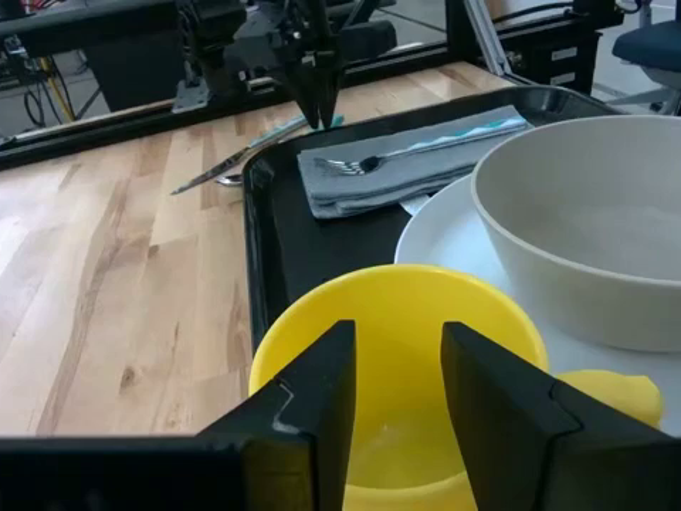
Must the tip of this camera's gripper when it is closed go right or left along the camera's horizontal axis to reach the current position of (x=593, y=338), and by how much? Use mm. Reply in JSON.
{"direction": "right", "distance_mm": 114}

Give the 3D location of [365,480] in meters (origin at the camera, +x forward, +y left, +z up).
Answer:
(0.199, -0.011, -0.098)

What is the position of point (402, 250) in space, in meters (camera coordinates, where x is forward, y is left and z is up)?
(0.283, -0.038, 0.003)

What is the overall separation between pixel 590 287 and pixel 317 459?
17.2cm

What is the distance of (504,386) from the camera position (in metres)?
0.071

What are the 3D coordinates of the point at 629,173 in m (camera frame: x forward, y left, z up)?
(0.288, -0.186, 0.053)

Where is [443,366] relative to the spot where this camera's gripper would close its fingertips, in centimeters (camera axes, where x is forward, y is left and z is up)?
(-0.7, -0.9, -0.5)

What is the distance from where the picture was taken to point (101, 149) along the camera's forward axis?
641 mm

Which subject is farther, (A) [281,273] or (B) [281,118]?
(B) [281,118]

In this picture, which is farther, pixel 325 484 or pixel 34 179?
pixel 34 179

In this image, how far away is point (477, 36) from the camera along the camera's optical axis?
660mm

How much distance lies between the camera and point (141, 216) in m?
0.455

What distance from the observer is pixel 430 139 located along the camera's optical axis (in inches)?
17.93

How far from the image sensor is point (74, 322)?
1.103 feet

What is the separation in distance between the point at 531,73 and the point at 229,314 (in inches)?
26.56

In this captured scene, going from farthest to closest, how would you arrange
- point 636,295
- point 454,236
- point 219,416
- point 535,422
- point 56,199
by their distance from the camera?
point 56,199 > point 454,236 > point 219,416 > point 636,295 > point 535,422

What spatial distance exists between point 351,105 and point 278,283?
14.54 inches

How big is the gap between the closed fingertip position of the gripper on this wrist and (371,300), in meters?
0.075

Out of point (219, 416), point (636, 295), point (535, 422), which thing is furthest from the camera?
point (219, 416)

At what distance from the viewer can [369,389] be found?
0.668ft

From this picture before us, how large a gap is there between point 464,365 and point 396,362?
0.373ft

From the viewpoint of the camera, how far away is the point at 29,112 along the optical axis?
3.559m

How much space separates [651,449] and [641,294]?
0.169m

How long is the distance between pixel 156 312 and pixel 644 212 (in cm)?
33.6

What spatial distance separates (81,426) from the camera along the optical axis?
25.7 cm

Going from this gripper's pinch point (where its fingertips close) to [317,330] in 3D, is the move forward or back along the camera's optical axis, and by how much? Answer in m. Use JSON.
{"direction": "forward", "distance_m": 0.069}

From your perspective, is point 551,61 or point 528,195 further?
point 551,61
